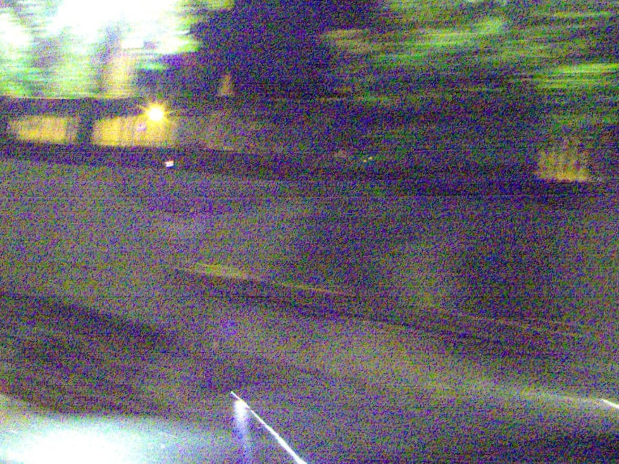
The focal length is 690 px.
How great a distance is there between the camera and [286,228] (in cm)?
975

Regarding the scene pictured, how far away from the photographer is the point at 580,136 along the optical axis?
498 cm

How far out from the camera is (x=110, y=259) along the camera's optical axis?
1074 centimetres

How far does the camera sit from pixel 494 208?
880 centimetres

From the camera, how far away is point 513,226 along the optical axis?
344 inches

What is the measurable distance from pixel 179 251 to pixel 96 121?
2757 millimetres

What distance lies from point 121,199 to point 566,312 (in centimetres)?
644

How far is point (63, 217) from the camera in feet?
36.8

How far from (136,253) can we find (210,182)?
174 centimetres

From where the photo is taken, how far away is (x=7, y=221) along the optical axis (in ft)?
38.4

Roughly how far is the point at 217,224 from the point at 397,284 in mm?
2732

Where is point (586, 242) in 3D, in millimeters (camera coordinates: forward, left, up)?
(8738, -3128, -144)

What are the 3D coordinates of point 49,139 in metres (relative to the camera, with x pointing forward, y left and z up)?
(11.83, 4.57, 1.60)

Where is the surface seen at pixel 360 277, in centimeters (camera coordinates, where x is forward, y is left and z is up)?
(926, -64, -58)

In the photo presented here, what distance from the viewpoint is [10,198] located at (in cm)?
1168

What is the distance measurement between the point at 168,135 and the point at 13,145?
3468mm

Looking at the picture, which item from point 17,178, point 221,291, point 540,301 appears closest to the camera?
point 221,291

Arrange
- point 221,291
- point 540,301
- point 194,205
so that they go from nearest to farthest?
point 221,291 < point 540,301 < point 194,205

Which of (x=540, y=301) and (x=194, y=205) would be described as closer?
(x=540, y=301)

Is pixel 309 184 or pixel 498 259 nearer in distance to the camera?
pixel 498 259

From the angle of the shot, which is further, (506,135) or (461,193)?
(461,193)

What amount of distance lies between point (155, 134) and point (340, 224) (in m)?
3.29

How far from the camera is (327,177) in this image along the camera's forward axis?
375 inches
